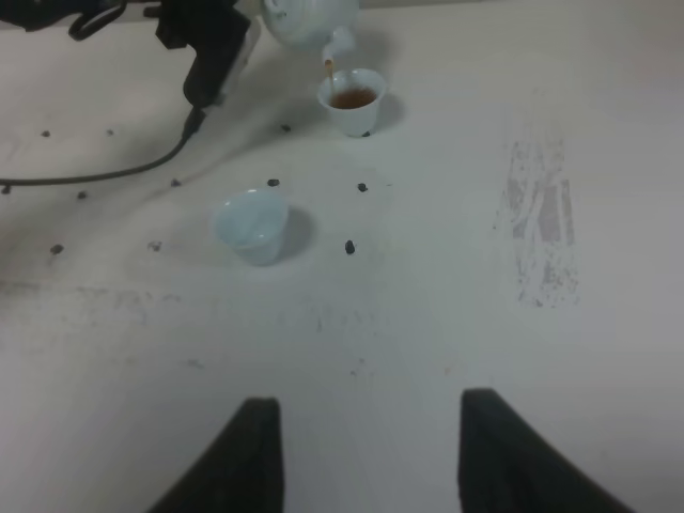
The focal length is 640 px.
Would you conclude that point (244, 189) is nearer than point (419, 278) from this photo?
No

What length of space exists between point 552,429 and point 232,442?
31.7 centimetres

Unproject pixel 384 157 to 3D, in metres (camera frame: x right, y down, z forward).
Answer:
(0.038, -0.088, 0.550)

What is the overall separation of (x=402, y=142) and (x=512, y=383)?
24.7 centimetres

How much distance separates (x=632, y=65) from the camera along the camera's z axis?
0.582 m

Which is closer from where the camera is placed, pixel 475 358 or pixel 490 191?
pixel 475 358

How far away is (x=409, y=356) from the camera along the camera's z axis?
42.0cm

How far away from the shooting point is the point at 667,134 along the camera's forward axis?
0.519 metres

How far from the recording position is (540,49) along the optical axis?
24.40 inches

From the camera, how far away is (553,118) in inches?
21.71

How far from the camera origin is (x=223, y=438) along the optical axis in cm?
9.7

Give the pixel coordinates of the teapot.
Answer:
(311, 16)

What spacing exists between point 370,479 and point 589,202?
26.4 cm

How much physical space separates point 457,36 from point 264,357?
40.2 centimetres

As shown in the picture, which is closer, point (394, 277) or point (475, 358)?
point (475, 358)

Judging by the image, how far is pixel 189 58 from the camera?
2.311 feet

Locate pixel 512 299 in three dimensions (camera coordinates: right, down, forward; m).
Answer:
(0.117, 0.026, 0.437)

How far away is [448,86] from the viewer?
60.4 cm
